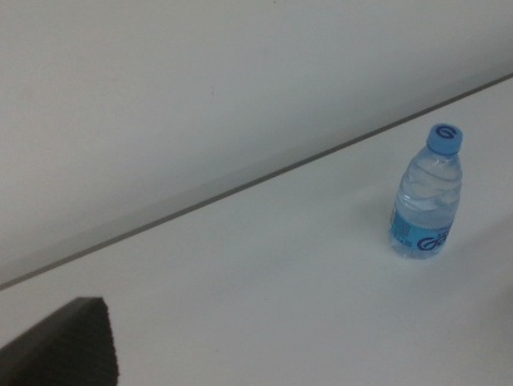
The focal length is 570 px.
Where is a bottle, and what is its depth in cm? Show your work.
Location: (426, 205)
Edges: (400, 184), (459, 198)
Size in pixels = sqrt((459 - 400)^2 + (198 - 184)^2) = 61 px
True size ≈ 6.0 cm
Depth = focal length * true size / size in pixels = 570 * 6.0 / 61 = 56.1 cm
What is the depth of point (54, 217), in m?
0.63
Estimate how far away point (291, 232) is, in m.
0.66
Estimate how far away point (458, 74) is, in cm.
88.6
